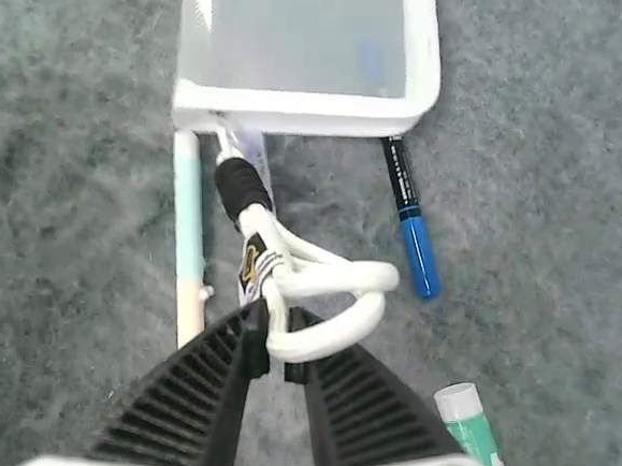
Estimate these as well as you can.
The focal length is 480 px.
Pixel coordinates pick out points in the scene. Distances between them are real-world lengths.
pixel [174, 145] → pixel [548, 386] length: 22.0 cm
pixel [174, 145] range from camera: 24.3 cm
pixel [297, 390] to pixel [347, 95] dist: 15.2 cm
